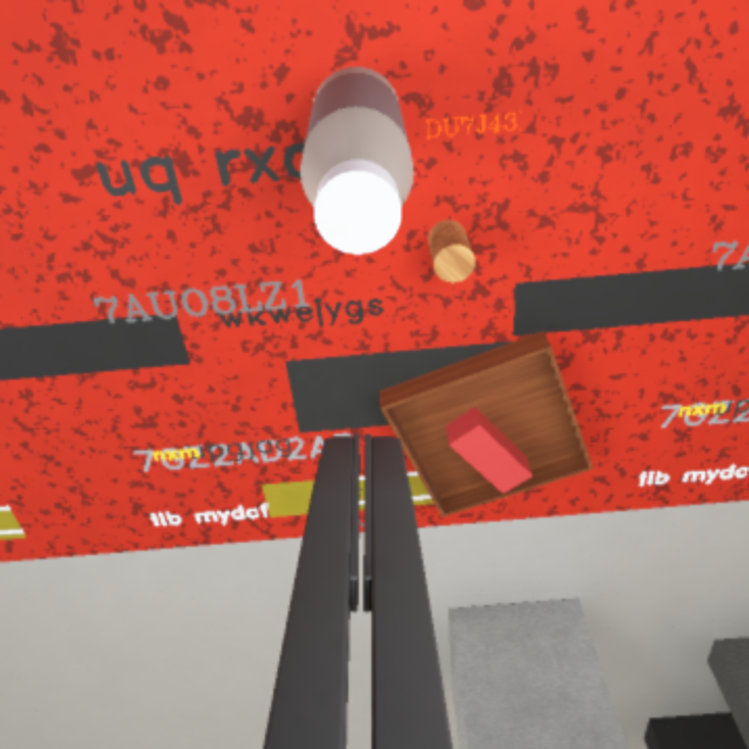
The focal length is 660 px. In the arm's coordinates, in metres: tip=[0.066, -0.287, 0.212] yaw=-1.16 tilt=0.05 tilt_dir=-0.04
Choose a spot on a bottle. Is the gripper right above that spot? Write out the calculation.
Bottle: pixel (357, 159)
Going straight down, the gripper lands at: (358, 237)
Offset right in the image ~ 0.000 m
Offset up in the image ~ 0.022 m
Image right, in the arm's axes = (cos(yaw), sin(yaw)) = (cos(-1.16), sin(-1.16)) = (0.399, -0.917)
Image up, in the arm's axes = (-sin(yaw), cos(yaw)) = (0.917, 0.399)
Move = offset right * image right + offset up * image up = 0.000 * (0.399, -0.917) + 0.022 * (0.917, 0.399) = (0.020, 0.009) m
New position = tip + move = (0.066, -0.287) + (0.020, 0.009) = (0.086, -0.278) m
Length of the move = sqrt(0.020**2 + 0.009**2) = 0.022 m
Lined up (within 0.02 m)? 0.022 >= 0.02, so no
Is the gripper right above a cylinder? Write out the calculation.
Cylinder: pixel (451, 251)
Going straight down, the gripper lands at: (358, 237)
Offset right in the image ~ 0.050 m
Offset up in the image ~ -0.053 m
Image right, in the arm's axes = (cos(yaw), sin(yaw)) = (cos(-1.16), sin(-1.16)) = (0.399, -0.917)
Image up, in the arm's axes = (-sin(yaw), cos(yaw)) = (0.917, 0.399)
Move = offset right * image right + offset up * image up = 0.050 * (0.399, -0.917) + (-0.053) * (0.917, 0.399) = (-0.029, -0.067) m
New position = tip + move = (0.066, -0.287) + (-0.029, -0.067) = (0.037, -0.354) m
Length of the move = sqrt((-0.029)**2 + (-0.067)**2) = 0.073 m
Lined up (within 0.02 m)? 0.073 >= 0.02, so no
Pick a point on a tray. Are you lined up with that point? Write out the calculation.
Tray: pixel (505, 403)
Going straight down, the gripper lands at: (358, 237)
Offset right in the image ~ 0.100 m
Offset up in the image ~ -0.182 m
Image right, in the arm's axes = (cos(yaw), sin(yaw)) = (cos(-1.16), sin(-1.16)) = (0.399, -0.917)
Image up, in the arm's axes = (-sin(yaw), cos(yaw)) = (0.917, 0.399)
Move = offset right * image right + offset up * image up = 0.100 * (0.399, -0.917) + (-0.182) * (0.917, 0.399) = (-0.127, -0.164) m
New position = tip + move = (0.066, -0.287) + (-0.127, -0.164) = (-0.061, -0.451) m
Length of the move = sqrt((-0.127)**2 + (-0.164)**2) = 0.207 m
Lined up (within 0.02 m)? 0.207 >= 0.02, so no
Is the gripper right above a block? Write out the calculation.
Block: pixel (489, 449)
Going straight down, the gripper lands at: (358, 237)
Offset right in the image ~ 0.088 m
Offset up in the image ~ -0.206 m
Image right, in the arm's axes = (cos(yaw), sin(yaw)) = (cos(-1.16), sin(-1.16)) = (0.399, -0.917)
Image up, in the arm's axes = (-sin(yaw), cos(yaw)) = (0.917, 0.399)
Move = offset right * image right + offset up * image up = 0.088 * (0.399, -0.917) + (-0.206) * (0.917, 0.399) = (-0.154, -0.163) m
New position = tip + move = (0.066, -0.287) + (-0.154, -0.163) = (-0.088, -0.450) m
Length of the move = sqrt((-0.154)**2 + (-0.163)**2) = 0.224 m
Lined up (within 0.02 m)? 0.224 >= 0.02, so no
